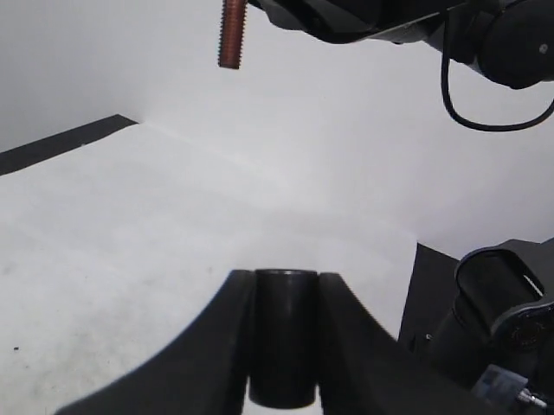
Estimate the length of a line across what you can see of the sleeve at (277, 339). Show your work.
True size ≈ 1.6 cm
Opposite edges: (254, 339), (317, 339)
Apparent size = 317 − 254 = 63 px
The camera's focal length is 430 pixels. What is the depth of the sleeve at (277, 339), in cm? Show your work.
Depth = focal length × true size / apparent size = 430 × 1.6 / 63 = 10.9 cm
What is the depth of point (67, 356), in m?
0.412
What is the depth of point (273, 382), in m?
0.100
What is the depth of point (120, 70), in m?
0.847
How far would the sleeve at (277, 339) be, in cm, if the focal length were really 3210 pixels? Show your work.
Depth = focal length × true size / apparent size = 3210 × 1.6 / 63 = 81.5 cm
